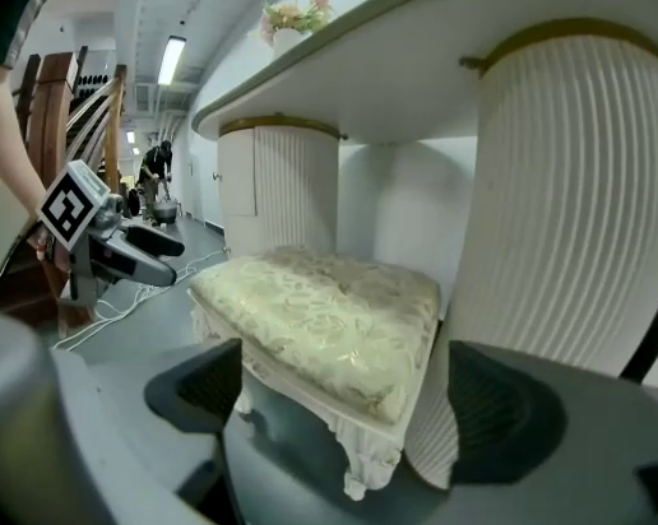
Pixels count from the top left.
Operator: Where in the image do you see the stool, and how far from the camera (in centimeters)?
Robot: (329, 311), 19.9 centimeters
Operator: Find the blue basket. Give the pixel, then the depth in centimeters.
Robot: I'd need a view that shows the blue basket, and this one doesn't.
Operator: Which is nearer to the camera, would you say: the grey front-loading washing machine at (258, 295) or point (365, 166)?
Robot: I can't answer that: there isn't a grey front-loading washing machine in the photo.
